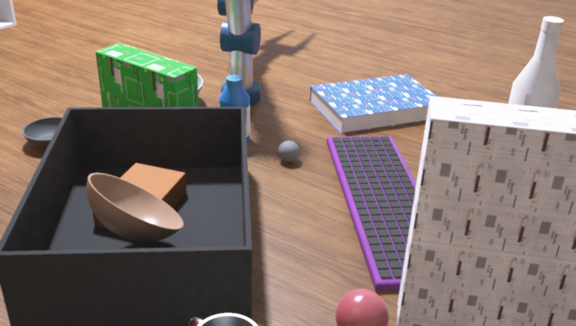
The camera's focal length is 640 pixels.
**Question:** I need the depth offset of the book at pixel (371, 102) relative to the keyboard at pixel (376, 202), please. In centimetres, please.
**Answer:** 29

**Question:** By how much does the camera's distance to the ball at pixel (289, 151) exceed its distance to the bowl at pixel (132, 204)? In centimetres, please.
**Answer:** 21

**Question:** From where this photo was taken, how far away is point (270, 246)? In centimetres, please.
**Answer:** 97

**Question:** Estimate the camera's range to point (484, 125). In centimetres, please.
**Answer:** 67

**Question:** Estimate the true distance between the book at pixel (371, 102) and the ball at pixel (289, 151). In centimetres, please.
**Answer:** 27

**Question:** How much more distant than point (500, 210) is point (326, 98)? In centimetres, please.
**Answer:** 65

